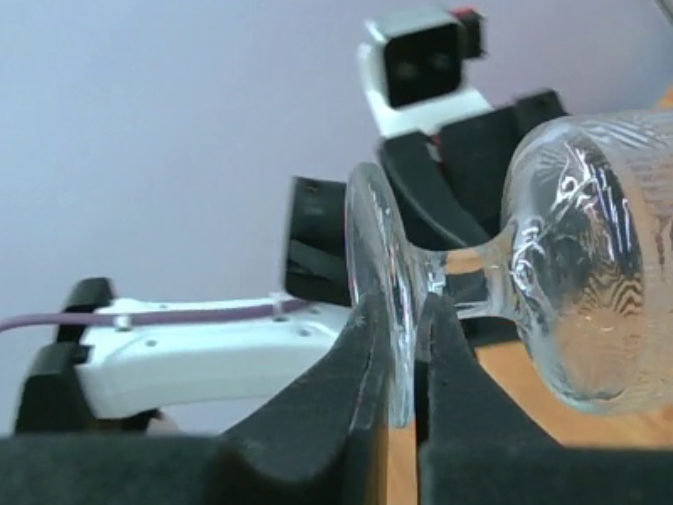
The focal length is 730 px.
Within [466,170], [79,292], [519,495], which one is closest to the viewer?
[519,495]

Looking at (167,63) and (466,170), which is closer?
(466,170)

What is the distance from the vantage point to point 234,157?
0.832 m

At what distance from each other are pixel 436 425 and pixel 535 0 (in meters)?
0.883

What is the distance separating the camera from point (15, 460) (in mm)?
36

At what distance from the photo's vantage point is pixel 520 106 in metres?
0.331

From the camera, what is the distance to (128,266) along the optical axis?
84.0cm

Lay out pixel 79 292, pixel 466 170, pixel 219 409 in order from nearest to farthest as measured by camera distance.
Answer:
1. pixel 466 170
2. pixel 79 292
3. pixel 219 409

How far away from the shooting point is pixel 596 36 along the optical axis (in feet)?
2.952

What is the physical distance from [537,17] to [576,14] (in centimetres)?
5.8

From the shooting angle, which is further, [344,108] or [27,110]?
[344,108]

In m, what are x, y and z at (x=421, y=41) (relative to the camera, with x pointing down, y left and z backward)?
(-0.099, -0.040, -0.333)

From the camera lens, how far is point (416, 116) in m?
0.351

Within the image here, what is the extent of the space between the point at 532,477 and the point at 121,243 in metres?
0.833

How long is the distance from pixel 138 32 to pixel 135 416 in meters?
0.425

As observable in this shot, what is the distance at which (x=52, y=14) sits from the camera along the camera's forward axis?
74.3 cm

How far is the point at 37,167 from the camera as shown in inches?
30.93

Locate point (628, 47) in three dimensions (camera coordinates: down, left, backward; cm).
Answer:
(-27.5, -39.3, -91.7)

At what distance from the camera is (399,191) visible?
0.322m

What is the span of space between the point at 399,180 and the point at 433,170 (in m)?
0.016

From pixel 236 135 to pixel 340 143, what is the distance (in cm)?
12.0

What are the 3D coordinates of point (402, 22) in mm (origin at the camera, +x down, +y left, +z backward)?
(-109, -32, -336)

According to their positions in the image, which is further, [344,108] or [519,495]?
[344,108]
